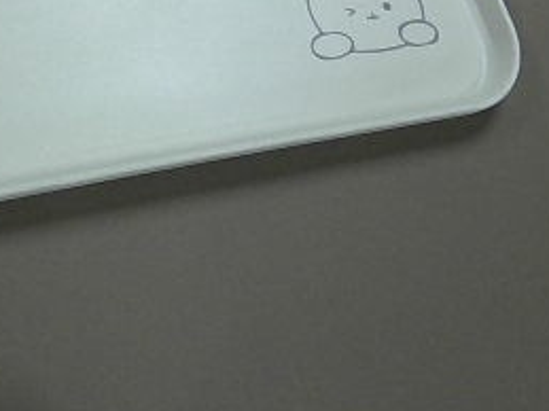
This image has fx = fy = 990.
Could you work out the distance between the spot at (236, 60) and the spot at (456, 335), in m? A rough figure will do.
about 0.13 meters
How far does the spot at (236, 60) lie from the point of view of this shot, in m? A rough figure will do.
about 0.38 meters
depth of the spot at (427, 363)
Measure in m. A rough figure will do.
about 0.36 meters
